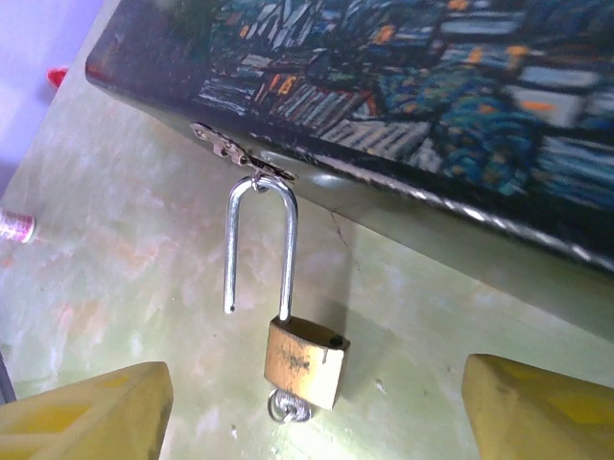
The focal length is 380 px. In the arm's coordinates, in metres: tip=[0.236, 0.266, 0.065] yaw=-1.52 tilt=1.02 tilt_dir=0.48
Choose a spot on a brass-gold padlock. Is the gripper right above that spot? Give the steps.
Brass-gold padlock: at (305, 363)
Where the gripper would land: (398, 385)
Offset right in the image ≈ -0.025 m
Offset up in the image ≈ 0.008 m
Image right, in the arm's axes = (cos(yaw), sin(yaw)) = (cos(-1.52), sin(-1.52)) = (0.051, -0.999)
Image up, in the arm's axes = (-sin(yaw), cos(yaw)) = (0.999, 0.051)
Move = offset right × image right + offset up × image up = -0.025 × (0.051, -0.999) + 0.008 × (0.999, 0.051) = (0.007, 0.025) m
Goal = tip + move = (0.236, 0.266) + (0.007, 0.025) = (0.243, 0.291) m
Length of the move = √(0.007² + 0.025²) = 0.026 m
Lined up (within 0.02 m)? 0.026 ≥ 0.02, so no
